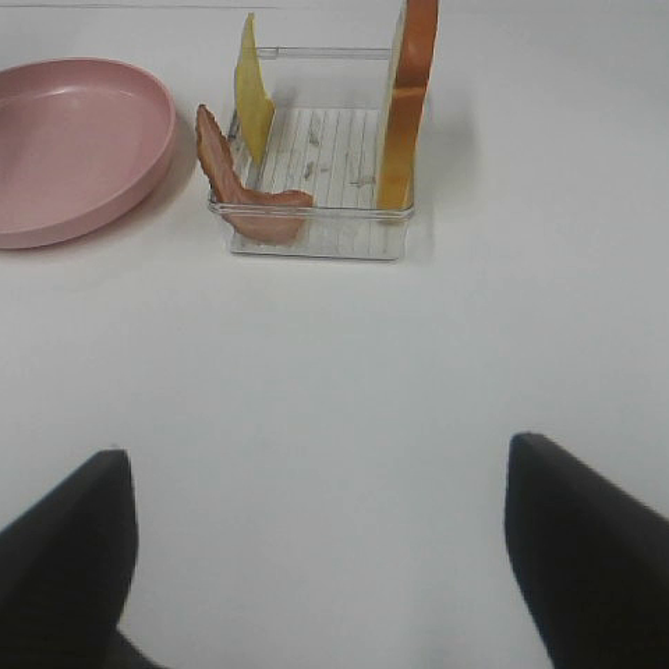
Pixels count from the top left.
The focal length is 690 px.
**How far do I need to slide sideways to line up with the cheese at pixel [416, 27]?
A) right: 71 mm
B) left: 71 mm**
A

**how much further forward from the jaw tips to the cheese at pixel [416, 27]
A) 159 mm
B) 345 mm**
B

